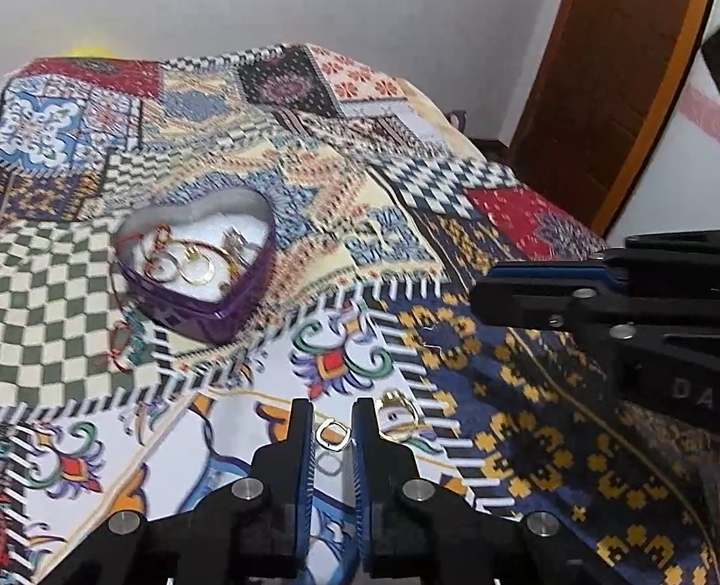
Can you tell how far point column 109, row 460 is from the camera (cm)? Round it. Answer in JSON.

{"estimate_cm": 15}

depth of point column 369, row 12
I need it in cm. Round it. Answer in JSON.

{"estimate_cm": 128}

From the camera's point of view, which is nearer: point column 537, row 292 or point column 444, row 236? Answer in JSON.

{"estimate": "point column 537, row 292"}

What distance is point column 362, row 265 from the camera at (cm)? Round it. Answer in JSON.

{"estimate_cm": 22}

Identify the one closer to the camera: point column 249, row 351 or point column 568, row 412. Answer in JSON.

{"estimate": "point column 568, row 412"}

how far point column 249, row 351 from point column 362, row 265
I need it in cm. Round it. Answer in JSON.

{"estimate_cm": 7}

